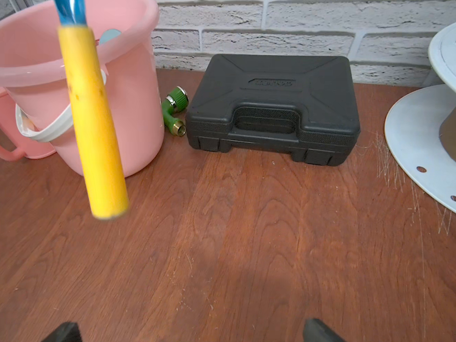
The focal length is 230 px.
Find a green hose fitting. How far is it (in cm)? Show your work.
Location: (176, 101)
Edge pixels: (171, 134), (176, 86)
Apparent size = √((176 − 171)² + (134 − 86)²) = 48 px
Physical size ≈ 9.2 cm
Depth = focal length × physical size ÷ apparent size = 230 × 9.2 ÷ 48 = 44.1 cm
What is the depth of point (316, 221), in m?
0.292
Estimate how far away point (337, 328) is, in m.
0.226
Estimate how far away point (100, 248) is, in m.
0.312
